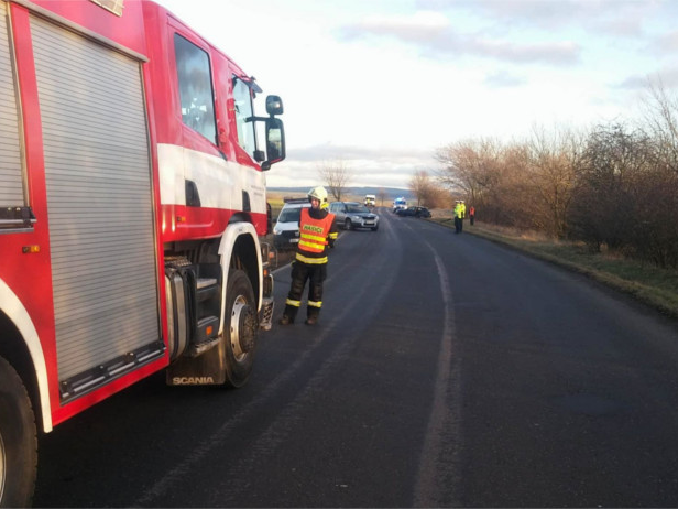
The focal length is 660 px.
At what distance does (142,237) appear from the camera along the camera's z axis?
13.8ft

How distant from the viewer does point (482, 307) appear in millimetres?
11027

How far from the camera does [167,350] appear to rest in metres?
4.49

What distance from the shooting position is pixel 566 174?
32229 millimetres

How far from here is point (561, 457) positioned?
4535mm

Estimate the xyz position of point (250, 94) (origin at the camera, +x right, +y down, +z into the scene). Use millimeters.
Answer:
(-972, -1756, 7209)

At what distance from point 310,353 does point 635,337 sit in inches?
176

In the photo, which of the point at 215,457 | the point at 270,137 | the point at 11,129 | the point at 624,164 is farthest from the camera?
the point at 624,164

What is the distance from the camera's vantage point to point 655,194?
17484mm

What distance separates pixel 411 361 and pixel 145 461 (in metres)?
3.55

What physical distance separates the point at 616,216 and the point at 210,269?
18029 mm

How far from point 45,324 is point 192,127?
8.52 feet

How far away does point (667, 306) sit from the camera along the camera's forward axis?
441 inches

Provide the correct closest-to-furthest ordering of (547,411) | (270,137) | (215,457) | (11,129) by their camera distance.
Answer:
(11,129) → (215,457) → (547,411) → (270,137)

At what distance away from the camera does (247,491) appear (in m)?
3.84

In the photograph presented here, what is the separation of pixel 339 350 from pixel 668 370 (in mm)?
3535

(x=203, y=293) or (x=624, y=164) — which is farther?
(x=624, y=164)

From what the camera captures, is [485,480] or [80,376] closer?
[80,376]

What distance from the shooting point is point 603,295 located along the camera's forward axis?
1309cm

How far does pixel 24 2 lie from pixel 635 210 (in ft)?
60.8

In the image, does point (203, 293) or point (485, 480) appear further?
point (203, 293)

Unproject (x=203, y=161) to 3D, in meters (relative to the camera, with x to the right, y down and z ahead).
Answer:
(-1.11, -0.76, 5.38)

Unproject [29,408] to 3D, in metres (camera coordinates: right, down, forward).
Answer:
(-1.40, 0.69, 2.95)
